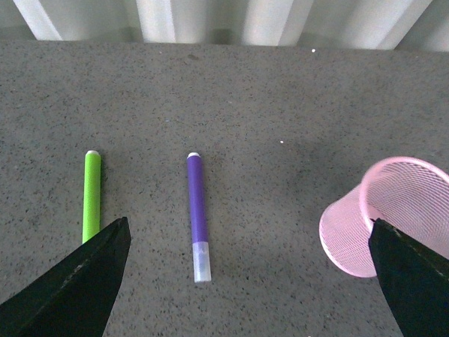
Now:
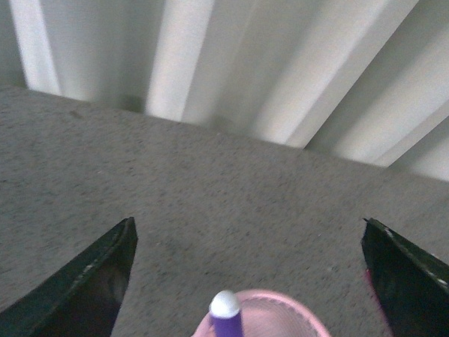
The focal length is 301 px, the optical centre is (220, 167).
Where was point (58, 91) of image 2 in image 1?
[174, 39]
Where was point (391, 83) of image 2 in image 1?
out of view
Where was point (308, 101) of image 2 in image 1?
out of view
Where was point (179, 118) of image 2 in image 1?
[277, 43]
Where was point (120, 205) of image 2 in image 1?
[253, 125]
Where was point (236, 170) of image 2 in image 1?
[337, 81]
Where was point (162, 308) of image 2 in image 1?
[306, 195]
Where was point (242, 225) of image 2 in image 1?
[351, 128]
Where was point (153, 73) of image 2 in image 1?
[252, 4]
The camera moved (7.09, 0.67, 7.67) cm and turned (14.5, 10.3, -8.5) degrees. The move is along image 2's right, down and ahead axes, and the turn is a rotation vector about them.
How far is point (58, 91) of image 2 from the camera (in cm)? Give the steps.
Same point in image 1: (174, 39)
Lens distortion: small
With the camera's turn undone = (174, 39) rotated by (-14.5, -10.3, 8.5) degrees = (136, 110)
Shift in x = 136 - 58 = 78 px
Pixels from centre = 136 - 220 = -84 px
Depth = (focal length * move right - pixels from centre * move ahead) / shift = (301 * 7.09 - (-84) * 7.67) / 78 = (2134.09 - (-644.28)) / 78 = 2778.37 / 78 = 35.6 cm
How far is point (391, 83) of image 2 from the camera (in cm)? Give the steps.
Same point in image 1: out of view, so can't triangulate
Estimated depth: about 39.0 cm
